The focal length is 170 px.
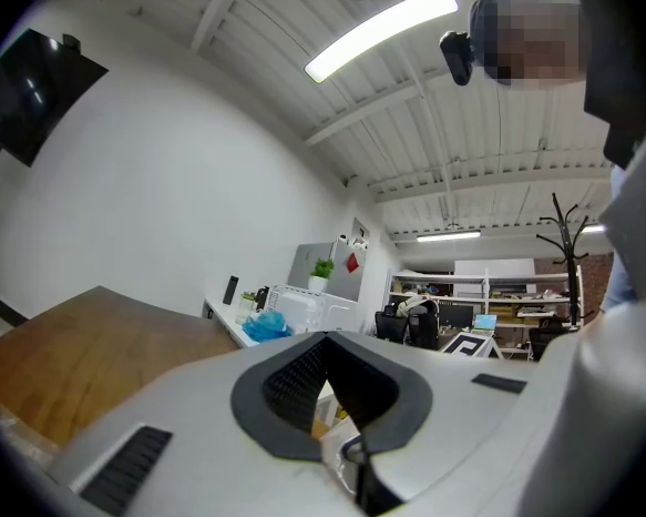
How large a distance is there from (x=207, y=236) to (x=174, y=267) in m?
0.32

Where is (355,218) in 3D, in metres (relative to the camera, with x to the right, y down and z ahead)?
(0.439, -0.549, 2.203)

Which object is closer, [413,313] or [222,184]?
[222,184]

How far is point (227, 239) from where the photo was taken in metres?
1.17

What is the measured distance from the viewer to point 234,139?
1122 millimetres

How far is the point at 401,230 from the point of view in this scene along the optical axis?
3529 millimetres

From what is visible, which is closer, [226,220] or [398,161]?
[226,220]

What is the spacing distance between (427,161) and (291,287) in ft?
7.13

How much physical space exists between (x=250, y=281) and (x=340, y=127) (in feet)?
5.66

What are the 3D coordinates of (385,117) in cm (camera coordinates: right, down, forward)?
(65.3, -145.9, 134.2)

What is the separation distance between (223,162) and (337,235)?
1516mm

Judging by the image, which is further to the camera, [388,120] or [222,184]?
[388,120]

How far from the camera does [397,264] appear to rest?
3990mm

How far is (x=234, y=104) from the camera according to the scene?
1059 mm

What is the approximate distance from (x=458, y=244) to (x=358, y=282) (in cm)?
302.9

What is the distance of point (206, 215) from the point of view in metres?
1.04

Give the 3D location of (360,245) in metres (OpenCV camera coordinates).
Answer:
(0.532, -0.178, 2.313)

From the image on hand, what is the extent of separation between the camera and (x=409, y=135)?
4.792 feet

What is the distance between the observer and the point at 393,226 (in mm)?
3502

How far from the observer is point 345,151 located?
1.94 metres

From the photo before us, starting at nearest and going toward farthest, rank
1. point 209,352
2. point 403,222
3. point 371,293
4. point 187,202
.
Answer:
point 209,352 < point 187,202 < point 371,293 < point 403,222

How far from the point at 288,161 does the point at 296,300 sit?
147.4cm

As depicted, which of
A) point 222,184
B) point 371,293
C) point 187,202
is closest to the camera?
point 187,202
